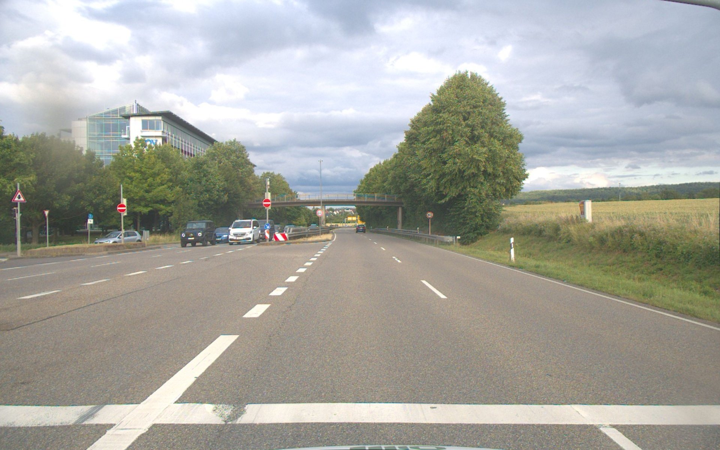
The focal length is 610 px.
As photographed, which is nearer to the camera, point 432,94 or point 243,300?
point 243,300

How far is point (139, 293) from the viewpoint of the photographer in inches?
525

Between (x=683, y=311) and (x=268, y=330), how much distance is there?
7.51 meters

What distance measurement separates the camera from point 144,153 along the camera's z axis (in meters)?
78.9

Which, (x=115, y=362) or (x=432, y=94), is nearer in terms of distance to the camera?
(x=115, y=362)

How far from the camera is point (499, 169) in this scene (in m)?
47.1

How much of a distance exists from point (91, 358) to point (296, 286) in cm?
815

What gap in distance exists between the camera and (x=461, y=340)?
8038 mm

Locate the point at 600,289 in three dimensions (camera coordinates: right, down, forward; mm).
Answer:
(5671, 1577, 14651)

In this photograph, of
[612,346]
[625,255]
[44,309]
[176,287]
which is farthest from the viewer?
[625,255]

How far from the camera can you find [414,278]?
17.3 meters

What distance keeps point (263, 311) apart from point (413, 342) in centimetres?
354

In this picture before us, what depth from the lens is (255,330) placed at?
28.4 feet

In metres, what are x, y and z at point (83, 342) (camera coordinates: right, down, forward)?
(-3.64, 1.50, 7.81)

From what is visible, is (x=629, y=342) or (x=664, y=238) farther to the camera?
(x=664, y=238)

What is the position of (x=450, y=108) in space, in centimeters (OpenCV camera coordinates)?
(672, -852, 4784)

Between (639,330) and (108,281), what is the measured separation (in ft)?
43.8

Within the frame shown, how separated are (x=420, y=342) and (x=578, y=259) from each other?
1992 cm

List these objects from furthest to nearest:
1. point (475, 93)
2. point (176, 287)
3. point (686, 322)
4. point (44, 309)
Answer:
point (475, 93)
point (176, 287)
point (44, 309)
point (686, 322)

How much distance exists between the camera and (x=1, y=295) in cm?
1381

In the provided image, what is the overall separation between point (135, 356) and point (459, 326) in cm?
458

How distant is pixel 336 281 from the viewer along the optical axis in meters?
16.0

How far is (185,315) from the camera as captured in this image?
395 inches
